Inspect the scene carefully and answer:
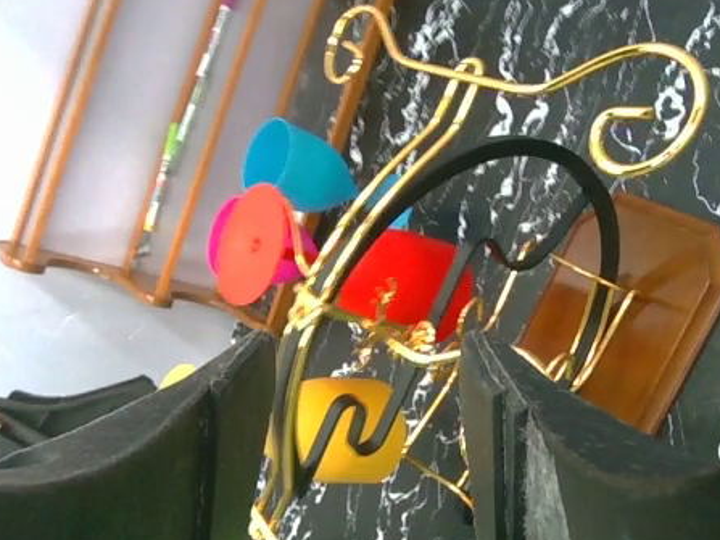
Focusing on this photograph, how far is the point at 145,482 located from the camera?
0.074 metres

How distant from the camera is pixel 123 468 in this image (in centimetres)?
7.1

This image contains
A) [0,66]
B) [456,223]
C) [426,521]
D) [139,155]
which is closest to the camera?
[426,521]

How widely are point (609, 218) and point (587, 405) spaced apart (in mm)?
353

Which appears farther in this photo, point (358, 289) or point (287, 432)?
point (358, 289)

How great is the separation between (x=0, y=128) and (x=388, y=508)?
60.3 cm

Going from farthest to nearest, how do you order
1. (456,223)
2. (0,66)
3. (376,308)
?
(0,66), (456,223), (376,308)

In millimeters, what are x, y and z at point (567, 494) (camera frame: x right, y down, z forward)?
(22, 23, 64)

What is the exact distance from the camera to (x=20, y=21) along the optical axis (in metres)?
0.733

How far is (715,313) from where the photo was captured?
418 mm

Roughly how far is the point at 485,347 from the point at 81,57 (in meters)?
0.773

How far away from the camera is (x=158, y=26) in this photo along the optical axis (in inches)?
32.00

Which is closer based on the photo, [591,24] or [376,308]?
[376,308]

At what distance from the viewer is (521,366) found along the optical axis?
11.1 centimetres

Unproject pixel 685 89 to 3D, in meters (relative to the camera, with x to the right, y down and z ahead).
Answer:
(0.255, -0.141, 0.477)

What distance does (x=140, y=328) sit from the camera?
890 millimetres

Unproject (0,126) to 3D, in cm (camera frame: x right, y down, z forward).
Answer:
(-40.8, -16.3, 74.4)

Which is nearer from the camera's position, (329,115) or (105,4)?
(105,4)

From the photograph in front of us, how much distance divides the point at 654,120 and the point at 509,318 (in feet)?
0.671

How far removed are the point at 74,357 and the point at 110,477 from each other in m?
0.858

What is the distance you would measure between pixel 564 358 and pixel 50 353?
25.59 inches

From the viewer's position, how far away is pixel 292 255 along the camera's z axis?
0.368 m

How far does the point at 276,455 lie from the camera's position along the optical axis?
0.327 m
